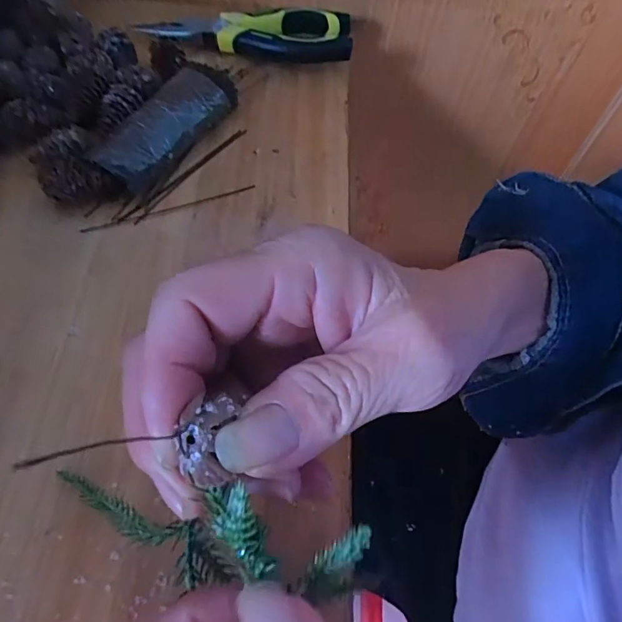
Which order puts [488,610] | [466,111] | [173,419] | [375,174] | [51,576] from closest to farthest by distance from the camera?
[173,419]
[51,576]
[488,610]
[466,111]
[375,174]

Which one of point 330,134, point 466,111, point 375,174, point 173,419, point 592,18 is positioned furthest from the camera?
point 375,174

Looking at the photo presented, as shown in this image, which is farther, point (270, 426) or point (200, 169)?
point (200, 169)

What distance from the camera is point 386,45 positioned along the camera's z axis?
0.41 m

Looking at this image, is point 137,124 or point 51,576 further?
point 137,124

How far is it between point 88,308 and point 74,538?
10.7cm

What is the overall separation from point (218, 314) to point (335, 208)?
17.6 cm

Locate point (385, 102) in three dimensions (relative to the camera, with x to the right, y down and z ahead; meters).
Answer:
(0.070, -0.197, 0.453)

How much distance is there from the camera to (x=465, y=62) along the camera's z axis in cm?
41.5

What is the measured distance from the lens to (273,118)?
1.059 ft

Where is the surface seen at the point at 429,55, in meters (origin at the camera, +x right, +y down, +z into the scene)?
(0.103, -0.220, 0.414)

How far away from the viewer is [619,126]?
45.5 cm

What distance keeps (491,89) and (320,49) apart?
18.2 centimetres

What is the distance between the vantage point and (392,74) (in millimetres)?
425

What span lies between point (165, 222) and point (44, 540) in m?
0.16

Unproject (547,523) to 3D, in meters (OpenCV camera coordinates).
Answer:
(0.127, 0.114, 0.257)

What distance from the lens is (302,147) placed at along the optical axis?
1.024 feet

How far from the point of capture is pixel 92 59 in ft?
1.02

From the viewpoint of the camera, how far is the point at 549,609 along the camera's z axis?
24.0cm

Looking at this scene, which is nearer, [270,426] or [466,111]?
[270,426]

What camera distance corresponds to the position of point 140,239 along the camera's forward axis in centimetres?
26.5

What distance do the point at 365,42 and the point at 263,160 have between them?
17.9cm

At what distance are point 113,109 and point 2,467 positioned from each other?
0.677ft
